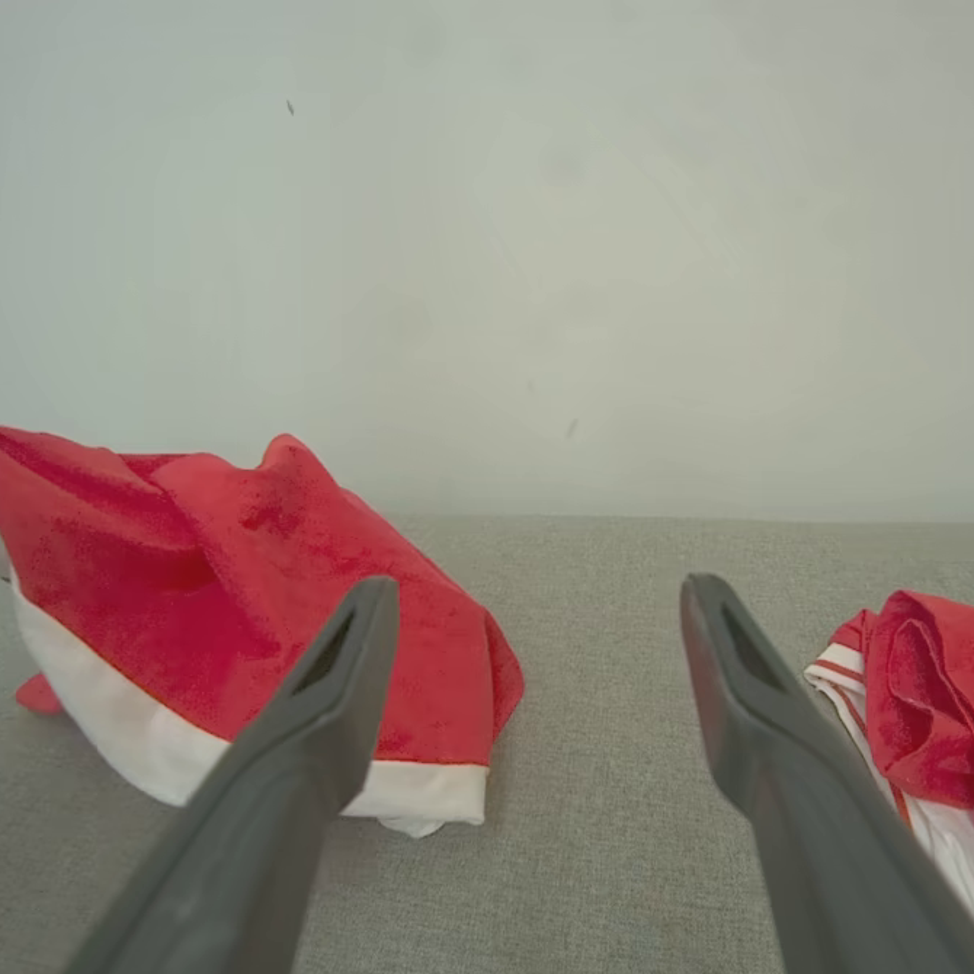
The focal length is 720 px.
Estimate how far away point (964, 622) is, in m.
0.269
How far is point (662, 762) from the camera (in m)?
0.278
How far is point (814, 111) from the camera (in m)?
0.435
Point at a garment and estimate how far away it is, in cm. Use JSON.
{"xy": [185, 561], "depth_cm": 20.5}
